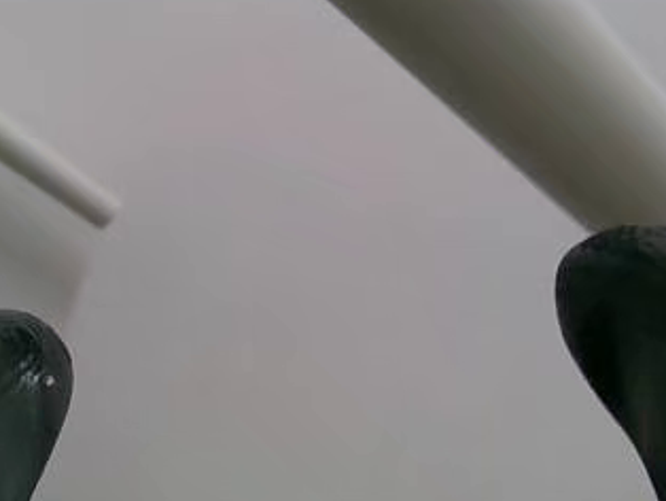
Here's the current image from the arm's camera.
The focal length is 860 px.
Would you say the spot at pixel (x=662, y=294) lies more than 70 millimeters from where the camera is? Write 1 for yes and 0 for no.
1

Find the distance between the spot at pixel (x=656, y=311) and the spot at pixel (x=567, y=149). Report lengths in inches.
About 2.2 inches.

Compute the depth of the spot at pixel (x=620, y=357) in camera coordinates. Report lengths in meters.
0.095 meters from the camera.

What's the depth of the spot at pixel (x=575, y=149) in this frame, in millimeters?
It's 139 millimeters away.

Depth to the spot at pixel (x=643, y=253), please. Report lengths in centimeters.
About 9.1 centimeters from the camera.

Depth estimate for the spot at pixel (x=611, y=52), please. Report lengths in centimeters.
About 13.9 centimeters from the camera.

